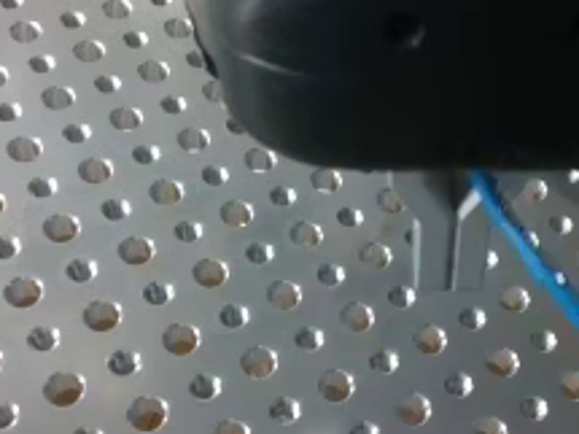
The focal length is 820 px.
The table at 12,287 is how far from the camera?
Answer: 215mm.
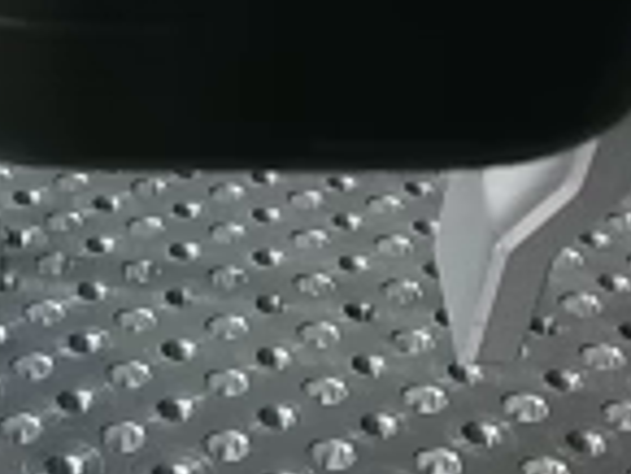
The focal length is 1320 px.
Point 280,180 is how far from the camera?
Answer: 344mm.
